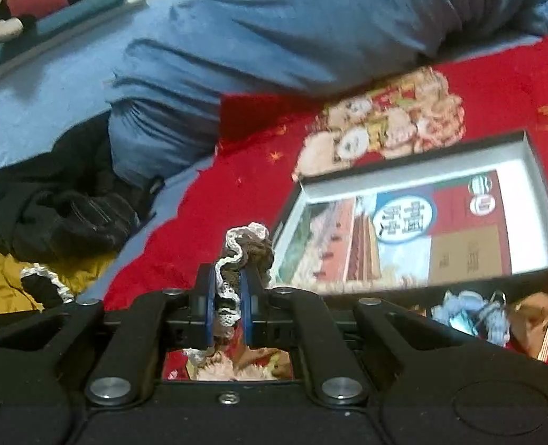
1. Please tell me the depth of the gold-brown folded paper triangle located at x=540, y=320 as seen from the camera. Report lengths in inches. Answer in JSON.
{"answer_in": 9.5}
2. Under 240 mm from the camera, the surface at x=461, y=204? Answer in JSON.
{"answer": false}
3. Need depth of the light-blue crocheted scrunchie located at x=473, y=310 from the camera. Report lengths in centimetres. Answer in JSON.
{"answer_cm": 28.8}
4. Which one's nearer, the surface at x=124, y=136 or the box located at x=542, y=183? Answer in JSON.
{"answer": "box located at x=542, y=183"}
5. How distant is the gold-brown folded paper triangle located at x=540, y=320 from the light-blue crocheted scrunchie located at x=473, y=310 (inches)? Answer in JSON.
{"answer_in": 2.4}
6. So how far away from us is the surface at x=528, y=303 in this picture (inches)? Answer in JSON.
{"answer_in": 9.8}
